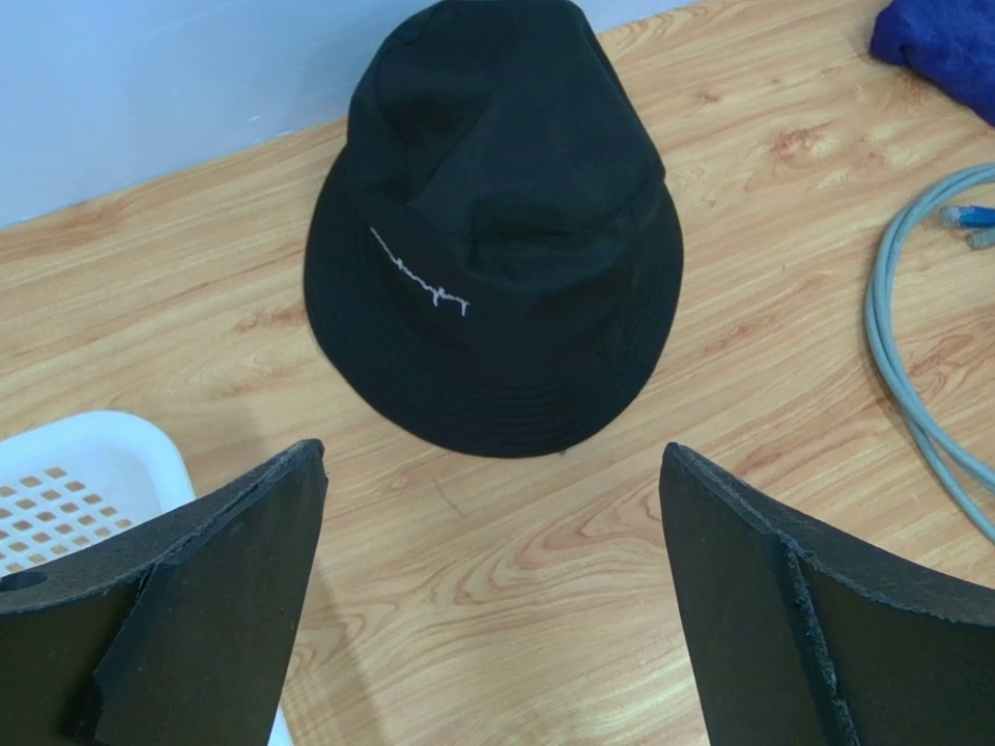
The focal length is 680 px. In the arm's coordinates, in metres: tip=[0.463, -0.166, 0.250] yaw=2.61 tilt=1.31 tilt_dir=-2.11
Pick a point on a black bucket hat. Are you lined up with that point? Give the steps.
Black bucket hat: pixel (491, 234)
Where the gripper would land if it went straight down: (485, 596)
Error right in the picture ≈ 0.000 m
Error up in the picture ≈ 0.142 m
Picture right, in the arm's axes = (cos(yaw), sin(yaw)) = (cos(2.61), sin(2.61)) = (-0.862, 0.507)
Picture up, in the arm's axes = (-sin(yaw), cos(yaw)) = (-0.507, -0.862)
Move = error right × picture right + error up × picture up = 0.000 × (-0.862, 0.507) + 0.142 × (-0.507, -0.862) = (-0.072, -0.122) m
Target = tip + move = (0.463, -0.166) + (-0.072, -0.122) = (0.391, -0.288) m
Length of the move = √((-0.072)² + (-0.122)²) = 0.142 m
Lined up (within 0.02 m)? 0.142 ≥ 0.02, so no
